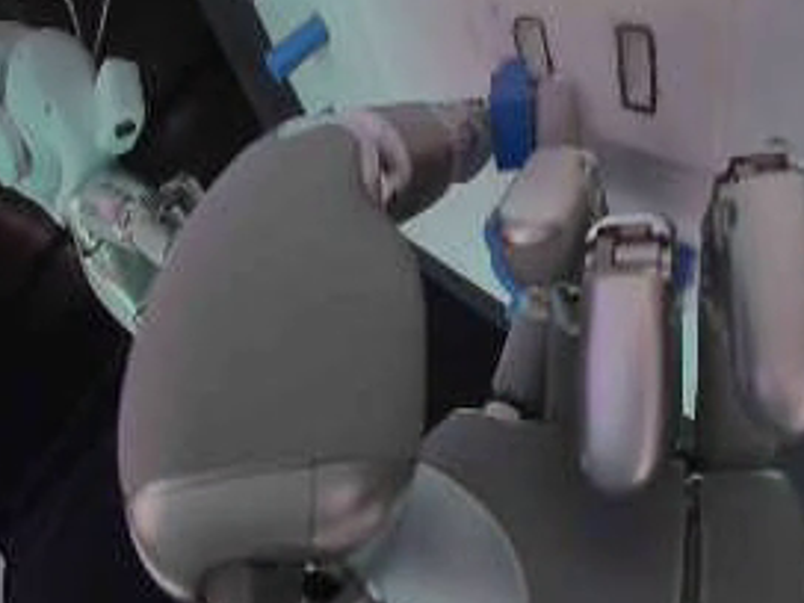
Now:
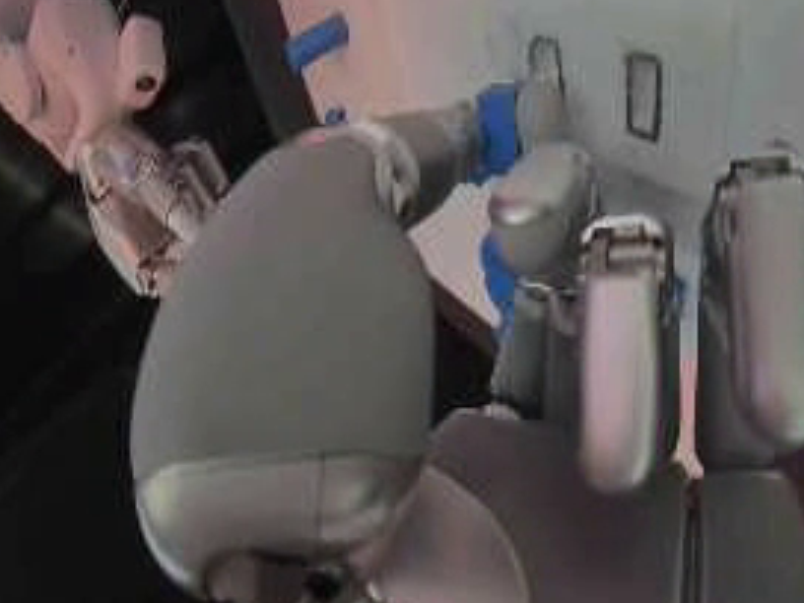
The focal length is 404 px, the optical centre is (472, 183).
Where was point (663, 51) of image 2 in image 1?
[655, 20]
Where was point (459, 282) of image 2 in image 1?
[461, 260]
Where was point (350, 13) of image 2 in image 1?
[328, 13]
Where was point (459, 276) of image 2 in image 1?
[465, 261]
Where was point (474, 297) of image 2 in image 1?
[479, 273]
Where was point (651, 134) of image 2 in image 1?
[648, 107]
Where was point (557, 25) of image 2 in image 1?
[540, 2]
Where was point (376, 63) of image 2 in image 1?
[359, 60]
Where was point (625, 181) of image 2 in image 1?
[623, 158]
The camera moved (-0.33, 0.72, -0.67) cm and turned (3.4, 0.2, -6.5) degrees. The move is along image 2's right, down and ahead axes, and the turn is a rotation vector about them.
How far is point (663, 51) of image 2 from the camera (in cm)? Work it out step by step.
Match in image 1: (655, 20)
Lens distortion: too large to triangulate
Estimated depth ≈ 10.7 cm
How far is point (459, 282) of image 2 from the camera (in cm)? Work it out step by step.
Match in image 1: (461, 260)
Lens distortion: too large to triangulate
Estimated depth ≈ 31.5 cm
